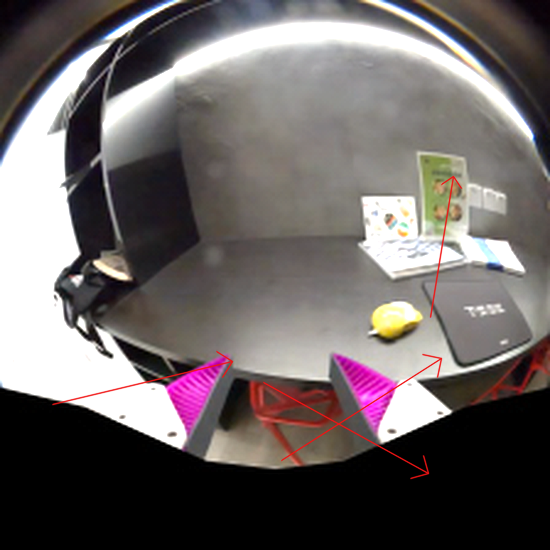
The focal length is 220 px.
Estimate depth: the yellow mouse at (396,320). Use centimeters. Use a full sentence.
Along the camera's viewing axis, the yellow mouse at (396,320) is 29.9 cm out.
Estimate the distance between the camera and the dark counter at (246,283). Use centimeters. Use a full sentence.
Looking through the camera, the dark counter at (246,283) is about 53.8 cm away.
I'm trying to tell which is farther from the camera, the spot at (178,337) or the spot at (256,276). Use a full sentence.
Between the spot at (178,337) and the spot at (256,276), the more distant from the lens is the spot at (256,276).
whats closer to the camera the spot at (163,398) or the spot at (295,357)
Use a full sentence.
Of the spot at (163,398) and the spot at (295,357), the shallower in depth is the spot at (163,398).
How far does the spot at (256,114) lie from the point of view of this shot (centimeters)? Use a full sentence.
In camera coordinates, the spot at (256,114) has a depth of 63.5 cm.
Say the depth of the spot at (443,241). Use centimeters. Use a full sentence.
Relative to the camera, the spot at (443,241) sits at a depth of 59.0 cm.
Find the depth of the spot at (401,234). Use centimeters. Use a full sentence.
From the lens, the spot at (401,234) is about 65.5 cm away.
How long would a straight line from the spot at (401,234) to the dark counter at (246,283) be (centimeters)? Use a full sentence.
The spot at (401,234) and the dark counter at (246,283) are 55.4 cm apart.
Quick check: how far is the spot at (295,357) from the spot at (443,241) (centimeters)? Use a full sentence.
A string stretched from the spot at (295,357) to the spot at (443,241) would measure 68.3 cm.
